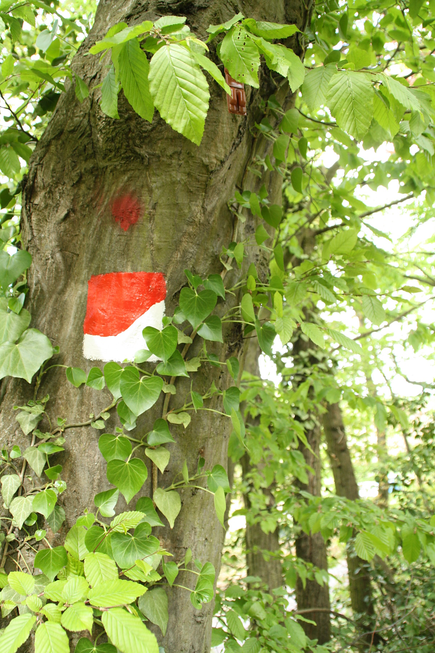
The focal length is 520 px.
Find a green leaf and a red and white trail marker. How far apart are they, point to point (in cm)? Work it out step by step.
Green leaf: at (180, 90), depth ≈ 44.9 cm
Red and white trail marker: at (121, 313), depth ≈ 64.3 cm
Offset across the image ≈ 20.8 cm
Depth offset = 64.3 - 44.9 = 19.4 cm
Total distance = √(offset across the image² + depth offset²) = √(20.8² + 19.4²) = 28.4 cm
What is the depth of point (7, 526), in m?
0.590
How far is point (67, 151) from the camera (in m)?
0.685
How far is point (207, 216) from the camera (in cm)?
67.0
